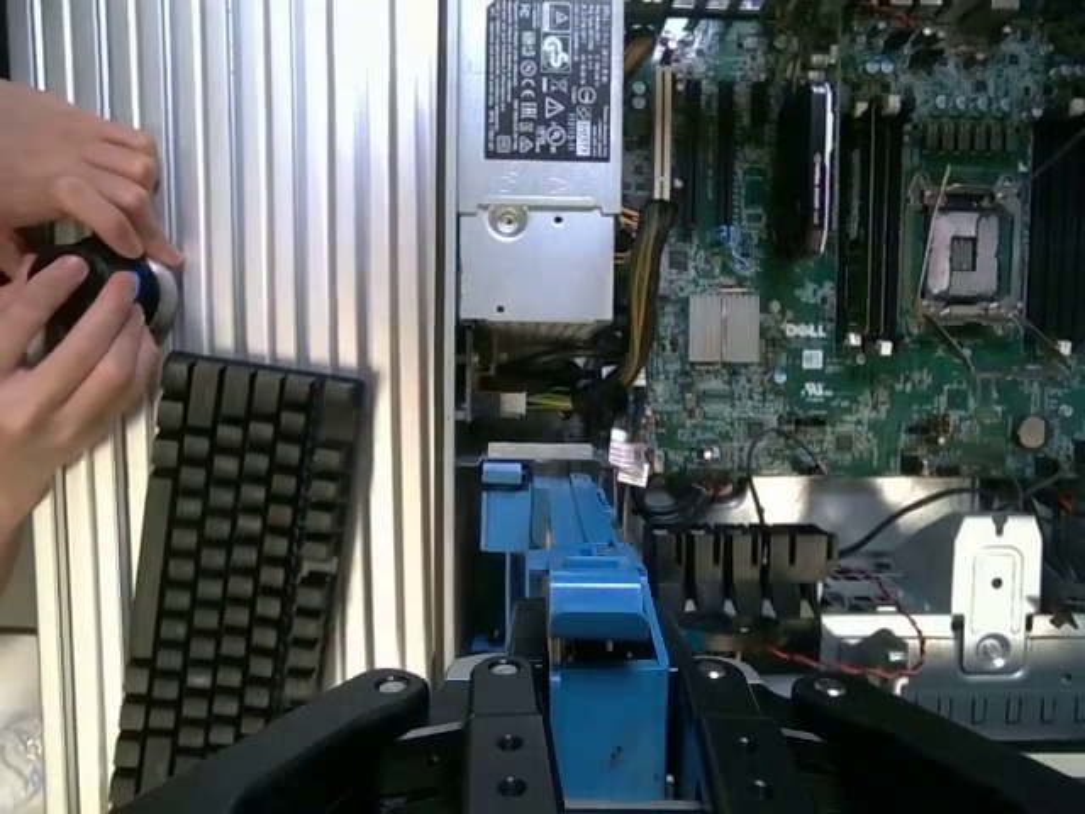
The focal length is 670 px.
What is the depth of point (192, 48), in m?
0.429
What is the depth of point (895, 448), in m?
0.431
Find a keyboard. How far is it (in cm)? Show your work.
Position in the image: (228, 560)
Edges: (137, 578), (330, 603)
Span in pixels = √((330 − 137)² + (603 − 578)²) = 195 px
Physical span ≈ 12.1 cm
Depth = focal length × physical span ÷ span in pixels = 670 × 12.1 ÷ 195 = 41.6 cm
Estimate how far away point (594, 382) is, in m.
0.364
